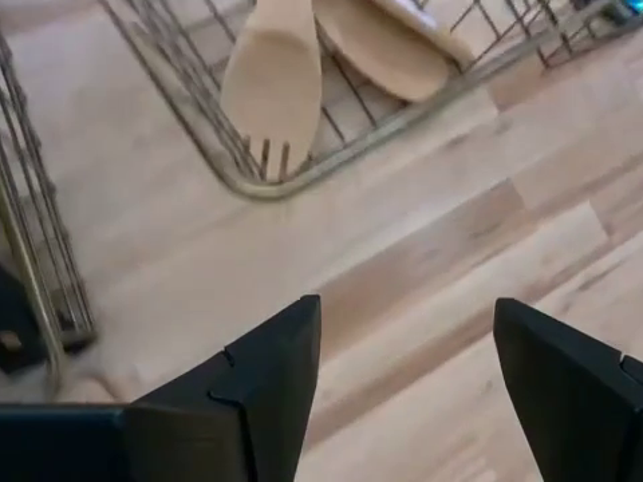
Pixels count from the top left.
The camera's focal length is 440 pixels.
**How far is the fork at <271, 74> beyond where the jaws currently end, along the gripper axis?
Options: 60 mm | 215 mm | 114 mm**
215 mm

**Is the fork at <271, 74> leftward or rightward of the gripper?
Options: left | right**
left

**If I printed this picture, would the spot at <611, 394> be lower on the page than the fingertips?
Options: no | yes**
yes

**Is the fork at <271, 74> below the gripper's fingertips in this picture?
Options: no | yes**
no

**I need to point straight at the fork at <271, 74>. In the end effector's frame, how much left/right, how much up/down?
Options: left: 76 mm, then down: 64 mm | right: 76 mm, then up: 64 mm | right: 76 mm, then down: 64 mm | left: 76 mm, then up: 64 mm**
left: 76 mm, then up: 64 mm

